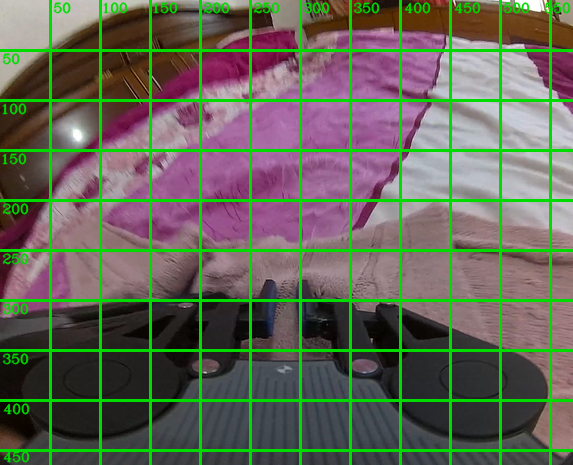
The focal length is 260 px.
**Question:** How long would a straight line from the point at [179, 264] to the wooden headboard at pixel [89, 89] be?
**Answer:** Around 1.084 m

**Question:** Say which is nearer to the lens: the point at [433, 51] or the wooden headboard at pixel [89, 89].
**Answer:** The point at [433, 51]

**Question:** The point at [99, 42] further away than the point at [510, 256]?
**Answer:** Yep

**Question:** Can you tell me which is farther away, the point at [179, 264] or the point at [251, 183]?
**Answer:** The point at [251, 183]

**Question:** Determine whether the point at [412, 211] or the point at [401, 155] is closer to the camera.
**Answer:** The point at [412, 211]

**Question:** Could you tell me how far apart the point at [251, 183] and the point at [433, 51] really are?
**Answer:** Around 0.708 m

